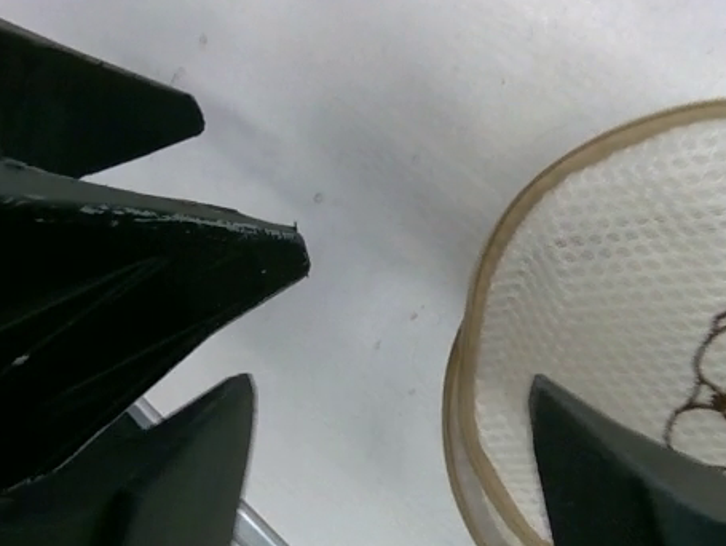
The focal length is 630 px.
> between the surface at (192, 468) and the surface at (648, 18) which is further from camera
surface at (648, 18)
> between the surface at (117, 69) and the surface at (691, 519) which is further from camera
surface at (117, 69)
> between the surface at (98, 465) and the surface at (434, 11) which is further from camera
surface at (434, 11)
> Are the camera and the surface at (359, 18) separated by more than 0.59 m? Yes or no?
No.
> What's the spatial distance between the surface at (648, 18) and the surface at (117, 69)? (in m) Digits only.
0.171
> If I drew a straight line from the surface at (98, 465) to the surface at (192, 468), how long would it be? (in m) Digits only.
0.017
